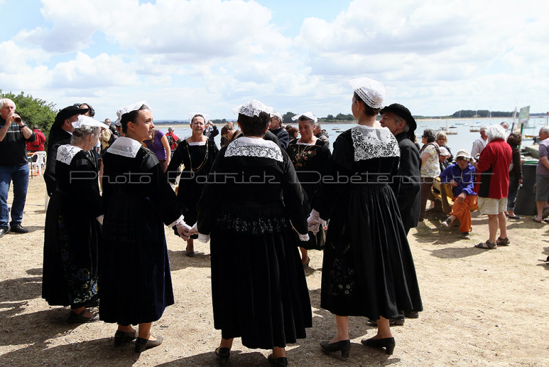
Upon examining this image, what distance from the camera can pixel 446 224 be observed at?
27.3ft

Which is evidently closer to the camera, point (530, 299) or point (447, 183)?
point (530, 299)

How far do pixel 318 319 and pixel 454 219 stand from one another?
201 inches

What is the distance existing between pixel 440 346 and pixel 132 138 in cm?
294

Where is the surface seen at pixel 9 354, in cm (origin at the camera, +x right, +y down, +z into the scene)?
(-201, 130, 327)

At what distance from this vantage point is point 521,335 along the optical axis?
3783 millimetres

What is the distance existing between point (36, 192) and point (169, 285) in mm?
9651

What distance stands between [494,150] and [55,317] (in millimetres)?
6343

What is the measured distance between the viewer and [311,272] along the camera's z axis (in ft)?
18.2

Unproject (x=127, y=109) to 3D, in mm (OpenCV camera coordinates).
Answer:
(-1096, -549, 3207)

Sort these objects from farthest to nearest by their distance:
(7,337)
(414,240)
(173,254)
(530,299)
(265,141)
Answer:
(414,240), (173,254), (530,299), (7,337), (265,141)

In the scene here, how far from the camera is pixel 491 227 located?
696 centimetres

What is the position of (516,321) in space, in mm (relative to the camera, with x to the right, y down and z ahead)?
(2315, 1317, 4121)

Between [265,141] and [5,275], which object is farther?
[5,275]

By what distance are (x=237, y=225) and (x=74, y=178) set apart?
4.84 feet

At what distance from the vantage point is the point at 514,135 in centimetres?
805

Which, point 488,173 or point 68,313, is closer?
point 68,313

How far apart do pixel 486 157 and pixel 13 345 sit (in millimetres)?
6575

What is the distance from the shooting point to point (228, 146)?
305cm

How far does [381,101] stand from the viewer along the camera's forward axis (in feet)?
10.6

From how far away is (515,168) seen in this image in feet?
27.8

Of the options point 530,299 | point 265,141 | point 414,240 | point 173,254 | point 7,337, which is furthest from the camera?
point 414,240

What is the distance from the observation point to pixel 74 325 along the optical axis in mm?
3805
